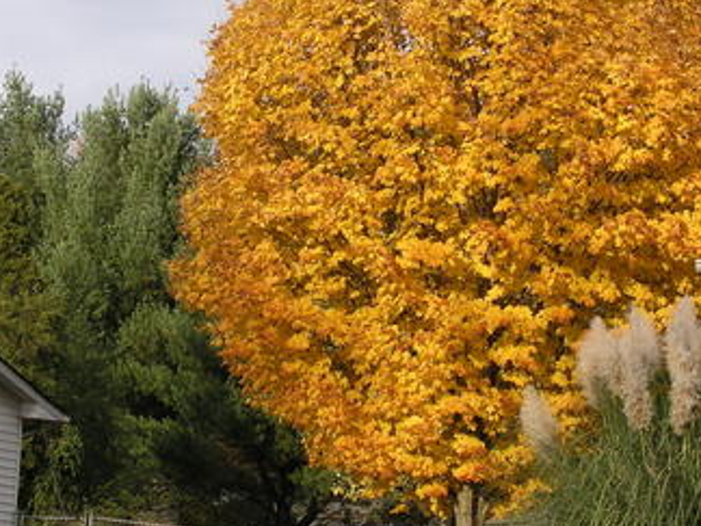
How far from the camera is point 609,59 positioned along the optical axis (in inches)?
686

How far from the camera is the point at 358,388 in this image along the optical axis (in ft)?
60.5

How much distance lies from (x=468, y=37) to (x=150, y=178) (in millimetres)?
24192

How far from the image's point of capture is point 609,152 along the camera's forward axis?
55.7ft

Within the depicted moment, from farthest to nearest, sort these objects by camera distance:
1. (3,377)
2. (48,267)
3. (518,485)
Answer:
(48,267)
(3,377)
(518,485)

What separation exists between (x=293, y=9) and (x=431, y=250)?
4.07 m

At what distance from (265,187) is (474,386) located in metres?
3.60

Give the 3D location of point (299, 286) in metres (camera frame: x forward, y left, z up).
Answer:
(19.10, 0.61, -0.29)

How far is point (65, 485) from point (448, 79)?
15355mm

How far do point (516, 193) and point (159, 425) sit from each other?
20291 millimetres

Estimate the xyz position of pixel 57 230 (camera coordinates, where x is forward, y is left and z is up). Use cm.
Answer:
(4132, 768, 85)

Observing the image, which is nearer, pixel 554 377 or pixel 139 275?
pixel 554 377

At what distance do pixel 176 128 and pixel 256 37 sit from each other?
906 inches

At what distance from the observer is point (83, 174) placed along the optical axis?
1638 inches

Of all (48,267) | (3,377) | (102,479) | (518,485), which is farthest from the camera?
(48,267)

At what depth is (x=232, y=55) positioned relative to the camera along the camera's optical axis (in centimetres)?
1951

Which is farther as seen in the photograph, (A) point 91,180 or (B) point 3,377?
(A) point 91,180

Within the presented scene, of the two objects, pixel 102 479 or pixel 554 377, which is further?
pixel 102 479

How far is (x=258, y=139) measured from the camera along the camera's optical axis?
19320mm

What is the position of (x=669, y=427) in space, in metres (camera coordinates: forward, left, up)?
(13.22, -2.65, -1.37)

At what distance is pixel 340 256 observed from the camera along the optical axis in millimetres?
17911

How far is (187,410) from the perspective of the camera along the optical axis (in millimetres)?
36417

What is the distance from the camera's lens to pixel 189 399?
3648 centimetres
